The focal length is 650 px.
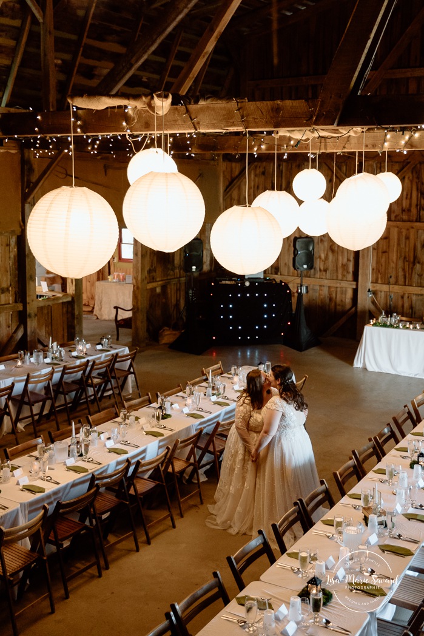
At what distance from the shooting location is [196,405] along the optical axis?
7.12m

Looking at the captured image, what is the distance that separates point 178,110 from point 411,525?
4.58 metres

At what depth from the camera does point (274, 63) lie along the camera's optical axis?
1352 cm

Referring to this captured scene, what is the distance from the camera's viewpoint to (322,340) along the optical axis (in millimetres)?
13906

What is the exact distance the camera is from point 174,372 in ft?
36.2

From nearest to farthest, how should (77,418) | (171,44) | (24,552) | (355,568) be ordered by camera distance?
1. (355,568)
2. (24,552)
3. (77,418)
4. (171,44)

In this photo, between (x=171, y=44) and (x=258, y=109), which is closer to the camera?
(x=258, y=109)

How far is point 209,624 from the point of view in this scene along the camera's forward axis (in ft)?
11.2

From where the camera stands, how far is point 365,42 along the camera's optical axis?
16.5 ft

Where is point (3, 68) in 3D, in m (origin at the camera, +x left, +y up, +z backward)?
(3.08, 3.68, -9.62)

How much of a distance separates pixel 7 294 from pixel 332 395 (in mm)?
5454

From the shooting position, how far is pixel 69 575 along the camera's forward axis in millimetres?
5285

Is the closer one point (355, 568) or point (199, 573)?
point (355, 568)

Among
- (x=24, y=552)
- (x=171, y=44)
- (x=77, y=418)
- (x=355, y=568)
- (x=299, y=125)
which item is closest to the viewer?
(x=355, y=568)

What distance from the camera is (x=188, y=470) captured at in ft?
23.0

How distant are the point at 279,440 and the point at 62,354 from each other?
4.48m

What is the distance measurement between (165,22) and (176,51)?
294cm

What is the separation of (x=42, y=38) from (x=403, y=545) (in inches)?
316

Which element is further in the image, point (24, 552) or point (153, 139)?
point (153, 139)

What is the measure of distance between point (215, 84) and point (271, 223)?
389 inches

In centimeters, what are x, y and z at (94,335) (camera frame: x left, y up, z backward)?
(246, -37, -1364)

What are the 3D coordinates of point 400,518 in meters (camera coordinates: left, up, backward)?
(-1.33, -1.42, -4.62)

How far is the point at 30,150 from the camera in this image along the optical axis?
10672 millimetres
